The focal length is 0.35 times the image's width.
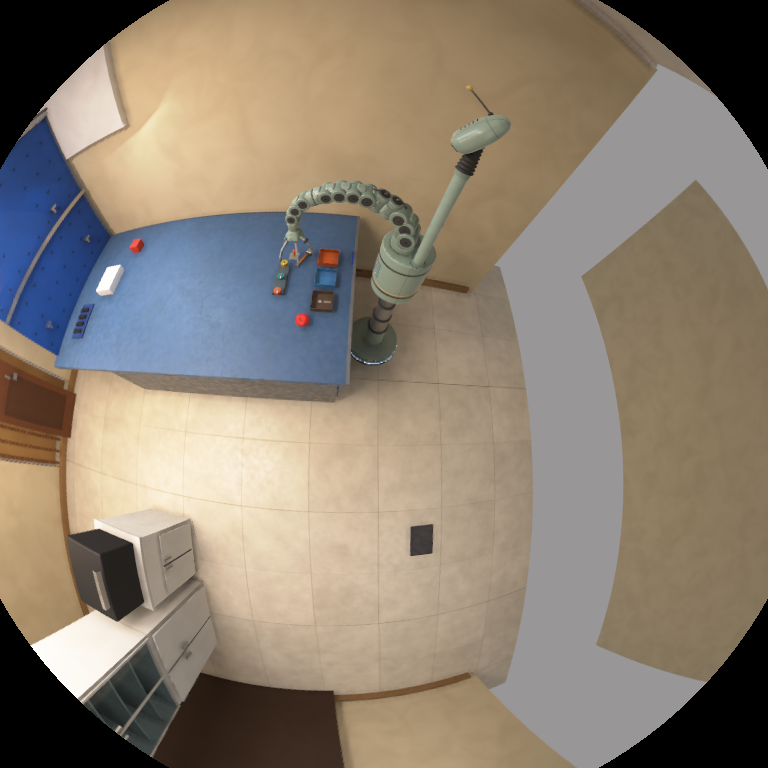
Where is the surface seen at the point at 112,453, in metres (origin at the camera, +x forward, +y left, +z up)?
(1.630, 2.796, -0.716)

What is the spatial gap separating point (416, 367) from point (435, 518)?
4.779ft

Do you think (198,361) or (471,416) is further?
(471,416)

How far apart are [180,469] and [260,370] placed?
58.17 inches

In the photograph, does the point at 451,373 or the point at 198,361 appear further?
the point at 451,373

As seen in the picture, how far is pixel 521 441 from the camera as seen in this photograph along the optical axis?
260.3 centimetres

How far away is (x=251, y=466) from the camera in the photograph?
199.9 cm

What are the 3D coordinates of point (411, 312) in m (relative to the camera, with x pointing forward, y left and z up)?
(2.732, -0.291, 0.758)

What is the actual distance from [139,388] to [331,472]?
2.178m

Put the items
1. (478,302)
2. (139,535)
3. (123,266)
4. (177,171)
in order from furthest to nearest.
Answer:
1. (478,302)
2. (123,266)
3. (177,171)
4. (139,535)

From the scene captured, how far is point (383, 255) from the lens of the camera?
4.000ft

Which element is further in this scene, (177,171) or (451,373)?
(451,373)

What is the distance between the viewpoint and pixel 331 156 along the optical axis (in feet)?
4.452

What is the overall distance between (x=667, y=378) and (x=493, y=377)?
9.684 ft

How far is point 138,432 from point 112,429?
0.426 metres

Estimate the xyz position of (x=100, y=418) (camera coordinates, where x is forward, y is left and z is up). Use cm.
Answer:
(166.7, 307.3, -37.4)

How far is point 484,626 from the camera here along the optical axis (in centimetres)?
192.3

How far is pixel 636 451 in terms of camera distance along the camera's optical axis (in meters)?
2.712

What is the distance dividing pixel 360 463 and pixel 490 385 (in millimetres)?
1582

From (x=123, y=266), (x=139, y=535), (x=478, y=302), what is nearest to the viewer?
(x=139, y=535)

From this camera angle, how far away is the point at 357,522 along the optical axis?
2.060 meters

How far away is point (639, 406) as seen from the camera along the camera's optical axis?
2.758 m

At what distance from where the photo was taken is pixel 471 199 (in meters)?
1.712
